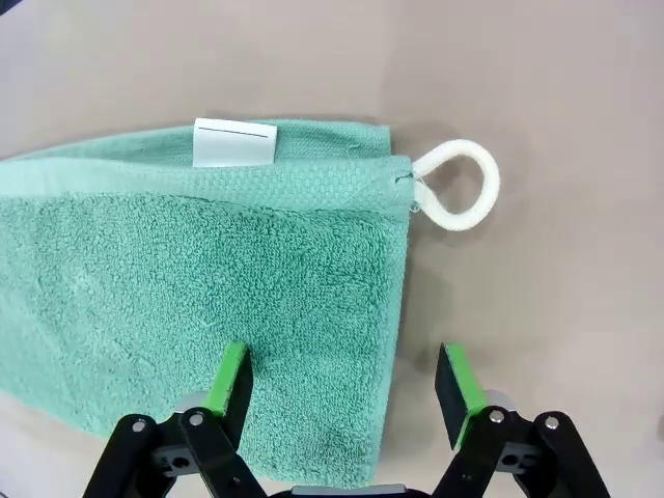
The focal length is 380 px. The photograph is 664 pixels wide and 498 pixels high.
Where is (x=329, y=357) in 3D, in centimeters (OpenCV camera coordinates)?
(-0.2, 3.8, 14.0)

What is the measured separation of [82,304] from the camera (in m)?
0.158

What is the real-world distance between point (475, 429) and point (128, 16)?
0.643 feet

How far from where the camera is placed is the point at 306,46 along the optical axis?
0.387 feet

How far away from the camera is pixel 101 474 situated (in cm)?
7.0

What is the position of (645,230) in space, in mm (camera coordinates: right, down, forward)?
(132, -11, 120)

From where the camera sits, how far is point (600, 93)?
4.21 inches

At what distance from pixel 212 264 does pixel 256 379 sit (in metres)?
0.049

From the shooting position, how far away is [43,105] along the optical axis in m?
0.136

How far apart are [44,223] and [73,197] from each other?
0.029 m

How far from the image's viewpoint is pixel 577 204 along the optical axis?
4.82 inches

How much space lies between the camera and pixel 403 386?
0.158m

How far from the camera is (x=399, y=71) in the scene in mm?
117

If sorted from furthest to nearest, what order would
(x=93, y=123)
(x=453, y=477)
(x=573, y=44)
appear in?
1. (x=93, y=123)
2. (x=573, y=44)
3. (x=453, y=477)

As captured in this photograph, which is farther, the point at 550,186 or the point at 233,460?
the point at 550,186

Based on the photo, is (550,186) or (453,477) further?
(550,186)

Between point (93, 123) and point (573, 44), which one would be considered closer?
point (573, 44)

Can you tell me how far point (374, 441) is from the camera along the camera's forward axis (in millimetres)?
144

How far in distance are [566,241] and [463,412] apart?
0.079 metres

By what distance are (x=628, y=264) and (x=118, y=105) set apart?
22.7cm

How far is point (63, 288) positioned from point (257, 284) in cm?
11.1

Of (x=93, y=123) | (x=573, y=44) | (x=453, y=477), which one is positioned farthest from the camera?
(x=93, y=123)

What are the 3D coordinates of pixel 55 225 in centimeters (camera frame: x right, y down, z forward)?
(-13.5, -1.5, 14.7)
